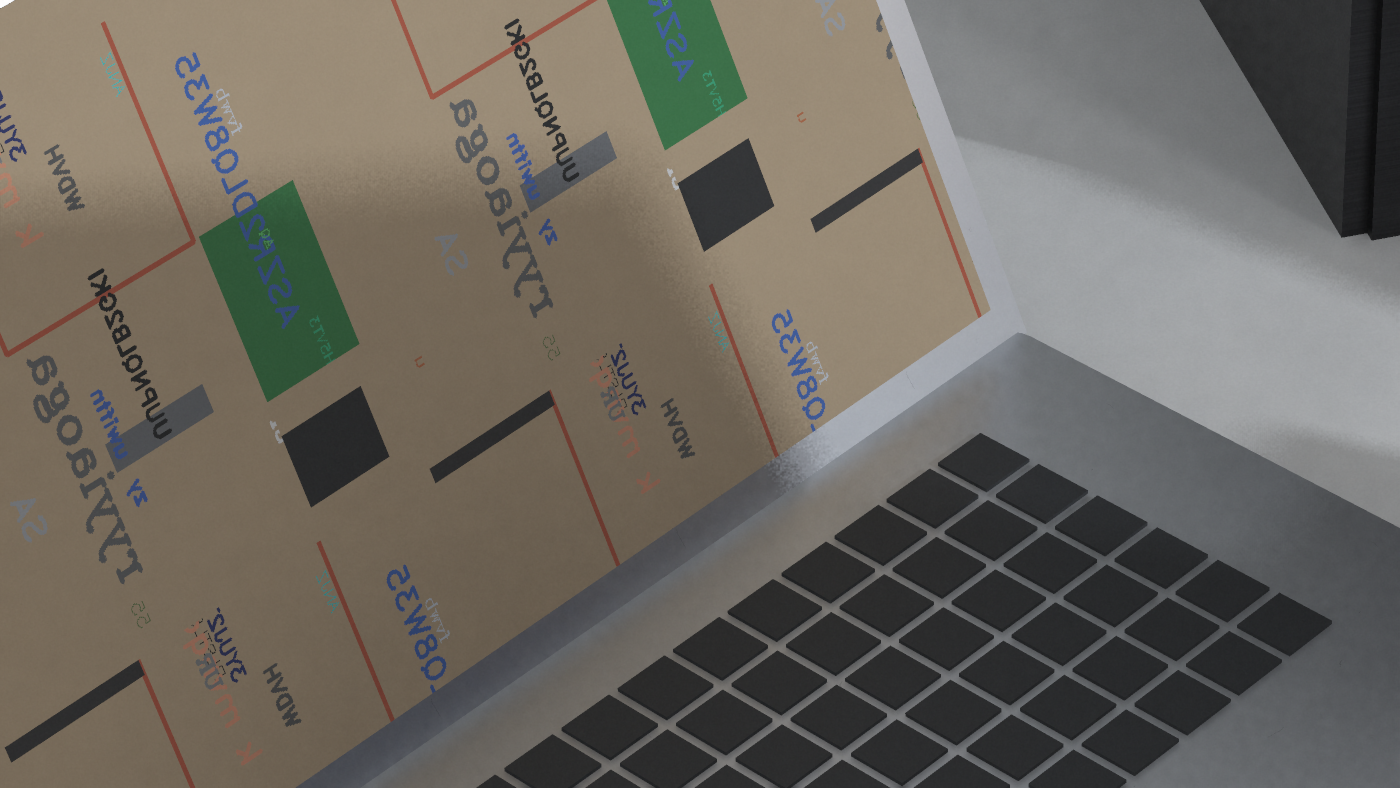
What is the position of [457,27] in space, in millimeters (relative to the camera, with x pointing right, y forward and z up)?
(-57, 1364, 86)

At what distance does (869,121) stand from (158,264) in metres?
0.22

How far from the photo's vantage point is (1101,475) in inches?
56.41

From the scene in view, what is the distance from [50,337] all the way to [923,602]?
0.23m

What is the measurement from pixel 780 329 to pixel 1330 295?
16.5 cm

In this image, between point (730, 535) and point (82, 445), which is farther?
point (730, 535)

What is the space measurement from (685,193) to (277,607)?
155 mm

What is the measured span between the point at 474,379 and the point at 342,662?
76 millimetres

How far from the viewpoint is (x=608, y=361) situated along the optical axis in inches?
54.89

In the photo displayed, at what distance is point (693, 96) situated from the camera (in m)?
1.41

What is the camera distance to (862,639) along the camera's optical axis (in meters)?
1.38

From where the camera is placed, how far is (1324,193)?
153.6cm

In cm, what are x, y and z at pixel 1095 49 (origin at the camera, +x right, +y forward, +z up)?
(10.9, 160.2, 9.5)

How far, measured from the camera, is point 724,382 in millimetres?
1417

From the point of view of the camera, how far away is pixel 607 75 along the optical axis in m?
1.39

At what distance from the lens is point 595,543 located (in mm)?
1392

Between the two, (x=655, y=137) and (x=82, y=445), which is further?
(x=655, y=137)

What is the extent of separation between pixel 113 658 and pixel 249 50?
0.14 meters

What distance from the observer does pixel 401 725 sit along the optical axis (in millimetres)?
1356

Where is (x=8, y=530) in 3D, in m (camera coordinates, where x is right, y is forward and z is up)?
(-0.153, 1.286, -0.030)
